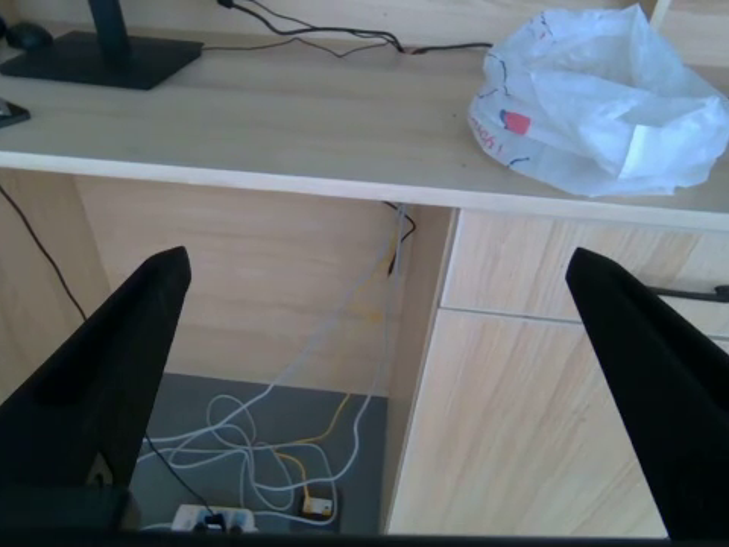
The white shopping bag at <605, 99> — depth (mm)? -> Roughly 419 millimetres from the viewpoint.
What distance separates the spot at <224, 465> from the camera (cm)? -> Depth: 119 centimetres.
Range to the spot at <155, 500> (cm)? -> Estimated at 113 centimetres.
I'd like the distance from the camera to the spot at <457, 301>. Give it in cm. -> 55 centimetres.
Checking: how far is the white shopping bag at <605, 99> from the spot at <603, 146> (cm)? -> I'd say 4 centimetres.
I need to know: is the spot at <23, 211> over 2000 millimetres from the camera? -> No
